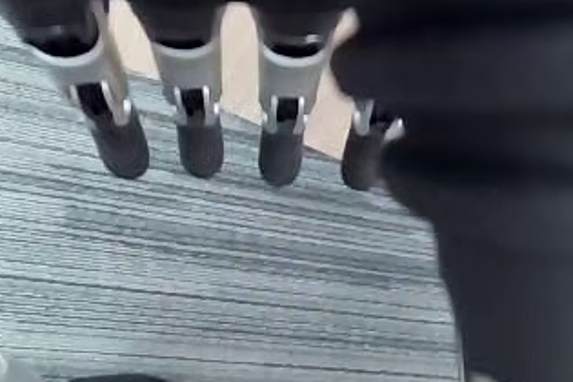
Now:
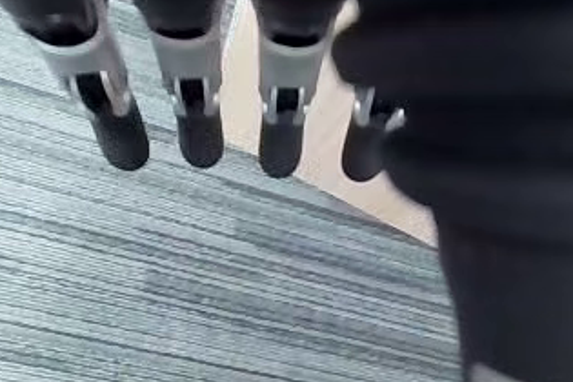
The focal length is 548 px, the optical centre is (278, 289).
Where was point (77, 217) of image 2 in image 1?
out of view
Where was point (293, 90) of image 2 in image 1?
on the gripper
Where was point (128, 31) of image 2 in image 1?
out of view
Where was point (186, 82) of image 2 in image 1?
on the gripper
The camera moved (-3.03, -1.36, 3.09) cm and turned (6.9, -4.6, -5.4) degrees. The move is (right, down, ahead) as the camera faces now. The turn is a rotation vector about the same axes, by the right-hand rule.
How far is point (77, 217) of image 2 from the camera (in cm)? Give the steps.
Match in image 1: out of view, so can't triangulate
Estimated depth ~ 50.0 cm
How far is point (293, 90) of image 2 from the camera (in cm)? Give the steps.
Match in image 1: it moves with the camera, so can't triangulate
Estimated depth ~ 12.5 cm
